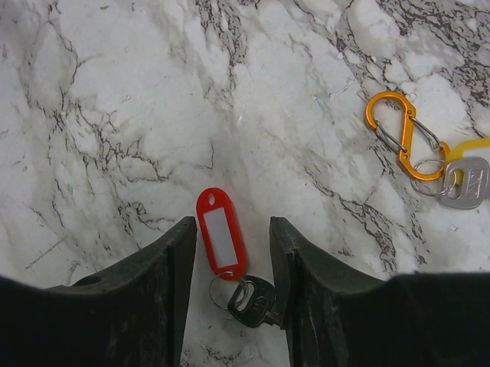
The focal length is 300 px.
> If this picture were rotated 90 degrees counterclockwise, which of the yellow tag located at [478, 147] or the red tag located at [218, 223] would be further left?
the yellow tag
> Someone faces the lens and wants the orange carabiner located at [403, 151]. Starting from the yellow tag located at [478, 147], which way should they reach, their left or right?
right
> If you widened the canvas to add room next to the yellow tag located at [478, 147] on the side away from the orange carabiner located at [403, 151], which edge would you extend, right or left?
right
